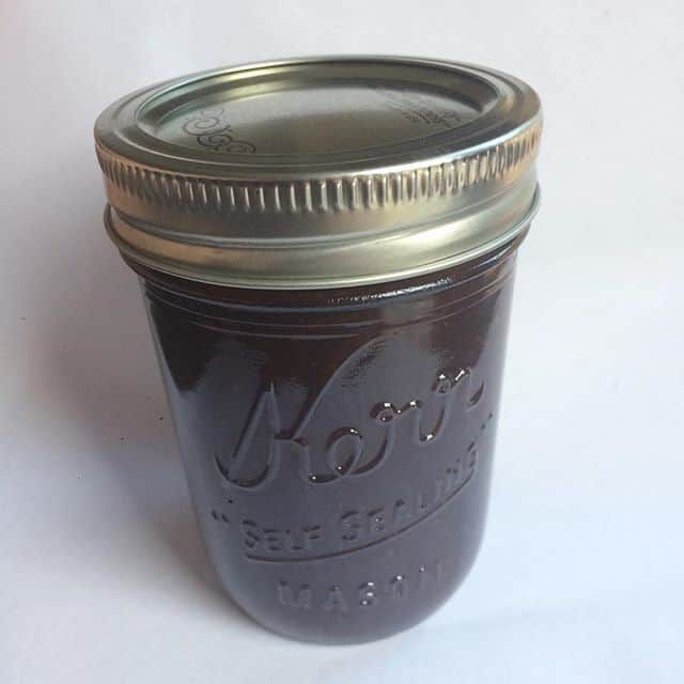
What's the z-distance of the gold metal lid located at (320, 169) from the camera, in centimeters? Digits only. 19.5
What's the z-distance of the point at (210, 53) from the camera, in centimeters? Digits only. 29.4
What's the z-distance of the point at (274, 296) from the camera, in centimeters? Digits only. 20.6
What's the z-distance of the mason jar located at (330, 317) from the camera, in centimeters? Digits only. 20.8
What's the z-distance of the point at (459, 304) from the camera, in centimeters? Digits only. 21.9
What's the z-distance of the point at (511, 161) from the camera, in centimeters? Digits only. 20.8
